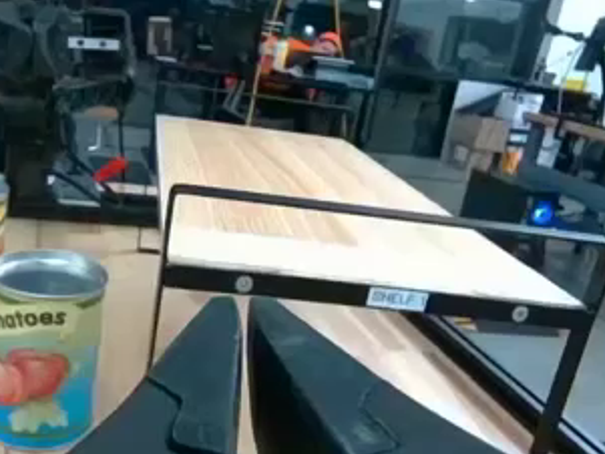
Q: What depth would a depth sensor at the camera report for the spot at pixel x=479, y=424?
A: About 0.48 meters
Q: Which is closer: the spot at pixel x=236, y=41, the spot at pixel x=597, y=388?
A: The spot at pixel x=597, y=388
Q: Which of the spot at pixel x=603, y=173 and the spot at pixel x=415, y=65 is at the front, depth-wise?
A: The spot at pixel x=603, y=173
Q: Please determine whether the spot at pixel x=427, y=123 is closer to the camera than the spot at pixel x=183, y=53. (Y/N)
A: N
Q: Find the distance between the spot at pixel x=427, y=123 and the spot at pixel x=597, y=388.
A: About 3.33 meters
